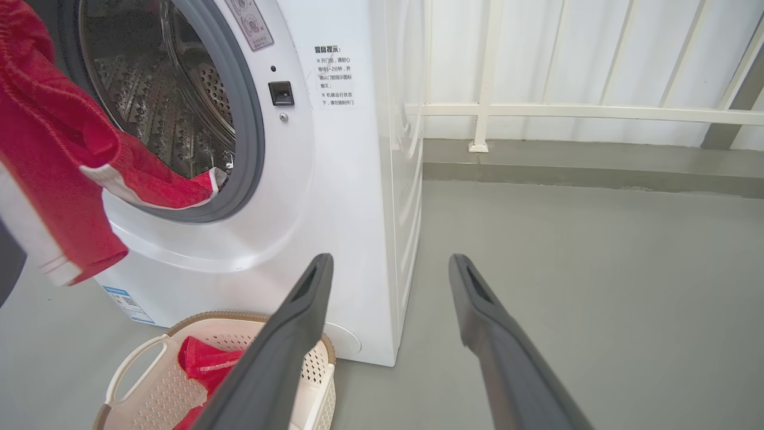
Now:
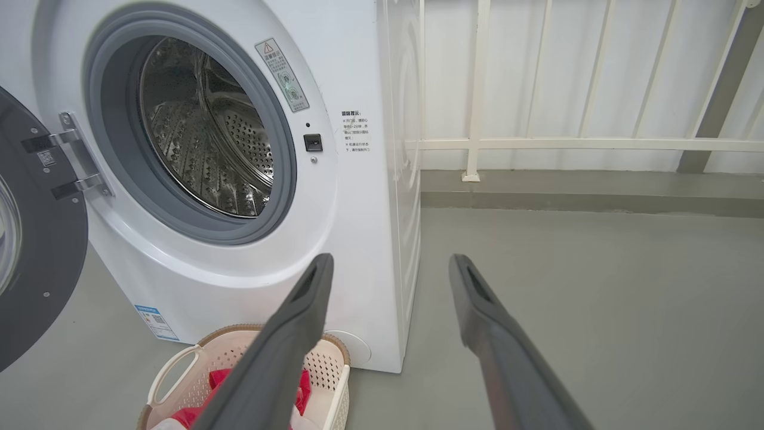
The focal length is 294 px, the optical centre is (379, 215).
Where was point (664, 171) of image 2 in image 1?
[687, 145]
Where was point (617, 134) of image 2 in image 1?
[642, 102]
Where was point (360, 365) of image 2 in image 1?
[349, 356]
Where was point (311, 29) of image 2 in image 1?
out of view
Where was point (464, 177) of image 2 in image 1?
[471, 147]
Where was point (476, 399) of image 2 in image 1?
[477, 397]
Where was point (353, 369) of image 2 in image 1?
[340, 361]
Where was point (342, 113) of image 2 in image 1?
[316, 50]
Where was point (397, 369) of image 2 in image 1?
[390, 362]
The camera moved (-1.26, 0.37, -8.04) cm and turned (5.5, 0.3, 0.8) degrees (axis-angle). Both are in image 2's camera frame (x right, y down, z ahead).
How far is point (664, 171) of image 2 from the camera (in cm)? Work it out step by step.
Same point in image 1: (687, 145)
Lens distortion: too large to triangulate
Depth ≈ 112.6 cm
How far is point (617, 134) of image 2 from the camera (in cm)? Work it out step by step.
Same point in image 1: (642, 102)
Lens distortion: too large to triangulate
Depth ≈ 105.1 cm
